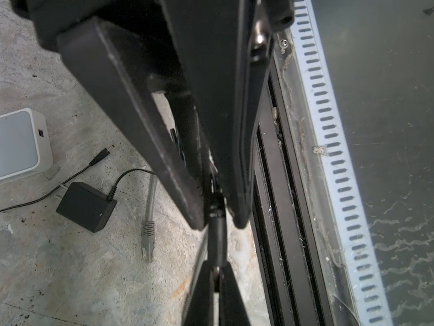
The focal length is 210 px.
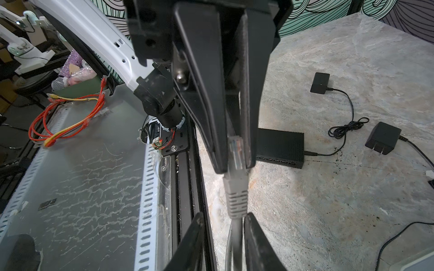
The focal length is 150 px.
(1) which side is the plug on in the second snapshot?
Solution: right
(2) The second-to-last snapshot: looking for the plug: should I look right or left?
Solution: left
